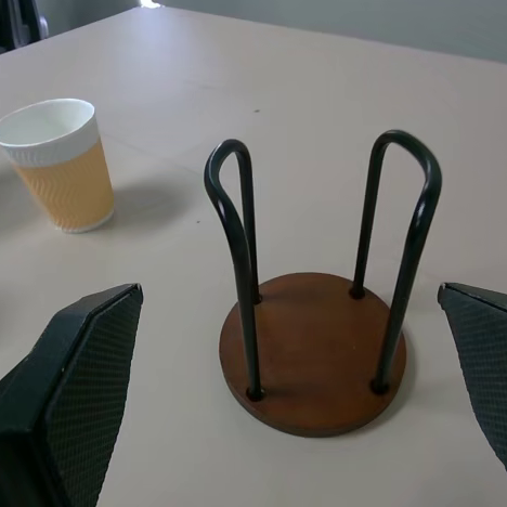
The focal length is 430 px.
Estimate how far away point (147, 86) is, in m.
0.553
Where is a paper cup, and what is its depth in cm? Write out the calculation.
Location: (77, 173)
Edges: (39, 103), (67, 232)
Size in the image = sqrt((67 - 39)^2 + (232 - 103)^2) = 132 px
Real size: about 10.3 cm
Depth = focal length * real size / size in the image = 430 * 10.3 / 132 = 33.6 cm
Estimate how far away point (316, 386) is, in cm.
22.4
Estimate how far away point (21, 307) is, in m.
0.295
